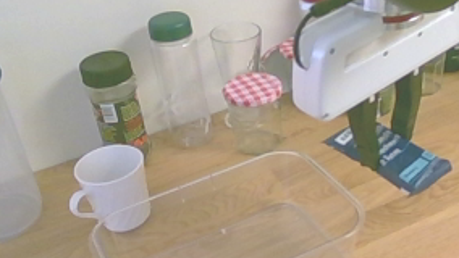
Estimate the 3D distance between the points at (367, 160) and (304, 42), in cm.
17.1
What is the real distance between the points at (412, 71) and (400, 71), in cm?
3.1
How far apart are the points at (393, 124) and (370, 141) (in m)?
0.05
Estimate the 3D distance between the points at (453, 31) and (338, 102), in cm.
14.8
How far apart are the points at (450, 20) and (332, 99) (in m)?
0.15
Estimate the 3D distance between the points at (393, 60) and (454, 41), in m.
0.09
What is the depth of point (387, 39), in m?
0.53
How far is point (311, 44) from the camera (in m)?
0.49
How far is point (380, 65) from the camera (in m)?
0.53
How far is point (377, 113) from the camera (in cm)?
57.4
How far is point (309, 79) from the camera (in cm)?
49.9
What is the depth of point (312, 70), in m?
0.49
